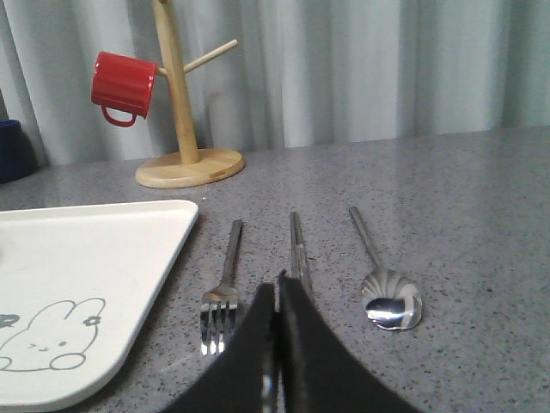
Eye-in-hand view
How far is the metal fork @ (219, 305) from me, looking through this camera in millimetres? 265
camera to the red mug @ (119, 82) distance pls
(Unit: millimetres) 512
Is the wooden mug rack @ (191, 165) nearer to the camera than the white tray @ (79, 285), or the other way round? white tray
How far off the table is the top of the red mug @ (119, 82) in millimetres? 156
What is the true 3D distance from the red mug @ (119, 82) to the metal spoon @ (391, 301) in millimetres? 410
